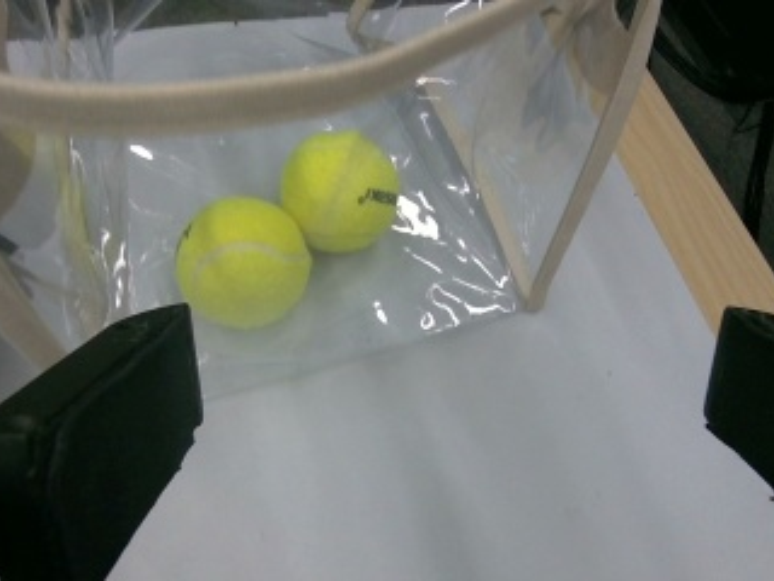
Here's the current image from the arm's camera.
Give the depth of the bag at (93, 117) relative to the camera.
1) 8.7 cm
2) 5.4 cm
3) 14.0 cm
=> 1)
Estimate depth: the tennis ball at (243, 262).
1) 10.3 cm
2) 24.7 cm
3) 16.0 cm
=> 2)
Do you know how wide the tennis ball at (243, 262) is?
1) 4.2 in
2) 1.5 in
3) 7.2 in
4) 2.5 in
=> 4)
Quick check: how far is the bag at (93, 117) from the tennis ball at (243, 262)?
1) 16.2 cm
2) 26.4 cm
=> 1)
